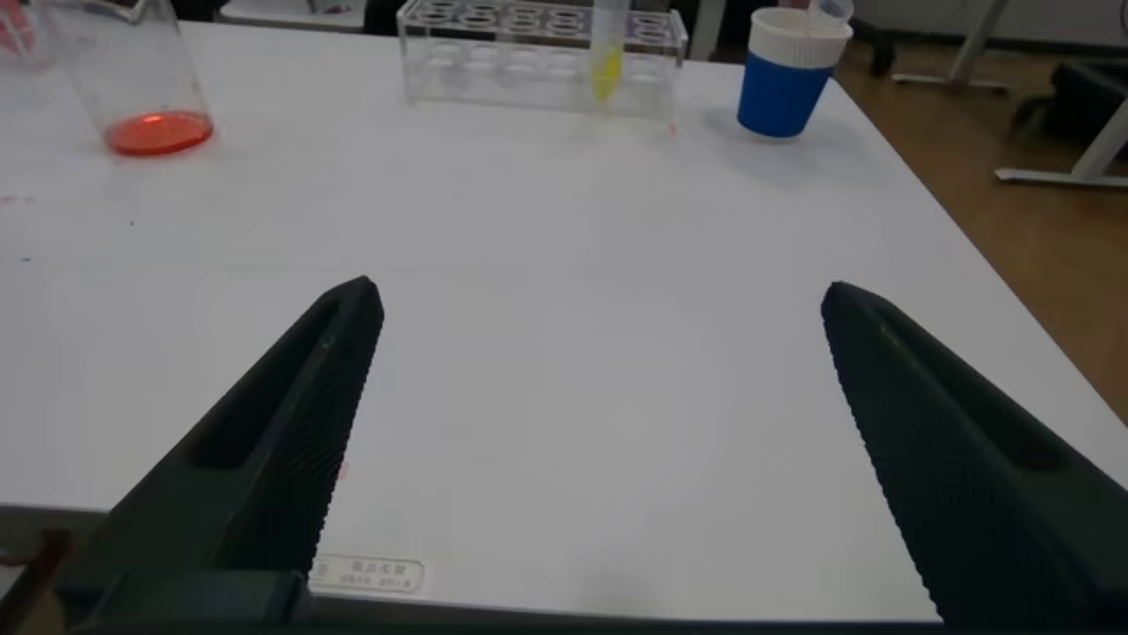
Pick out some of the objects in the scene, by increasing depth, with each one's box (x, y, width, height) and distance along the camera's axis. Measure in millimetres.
- glass beaker: [37, 0, 176, 155], 370 mm
- blue paper cup: [738, 9, 115, 132], 438 mm
- plastic test tube: [590, 0, 41, 102], 468 mm

